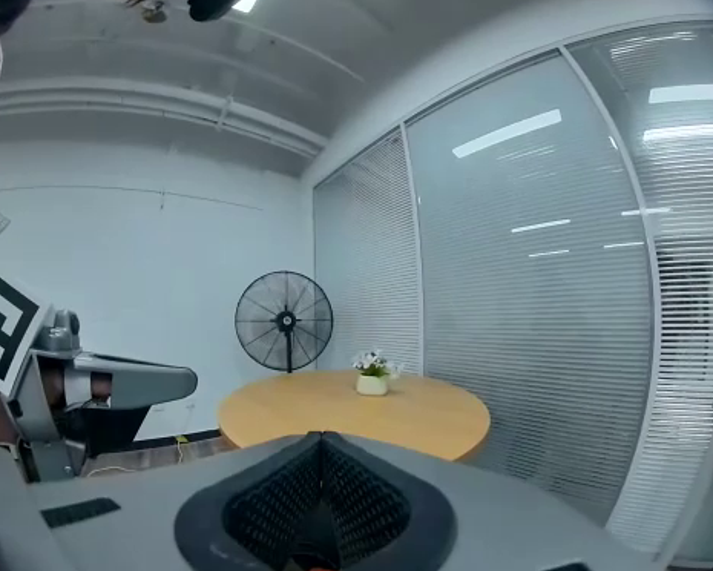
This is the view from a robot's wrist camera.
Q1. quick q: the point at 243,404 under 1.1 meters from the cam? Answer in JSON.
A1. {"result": true}

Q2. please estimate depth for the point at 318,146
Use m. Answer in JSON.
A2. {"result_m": 2.20}

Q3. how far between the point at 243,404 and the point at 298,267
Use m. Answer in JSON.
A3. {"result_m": 1.69}

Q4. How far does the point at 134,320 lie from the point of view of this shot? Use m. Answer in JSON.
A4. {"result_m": 1.26}

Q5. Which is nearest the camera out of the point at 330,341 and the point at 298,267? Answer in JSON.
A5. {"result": "point at 330,341"}

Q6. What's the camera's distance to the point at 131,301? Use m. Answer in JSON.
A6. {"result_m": 1.26}

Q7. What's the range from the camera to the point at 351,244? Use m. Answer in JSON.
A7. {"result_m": 1.80}

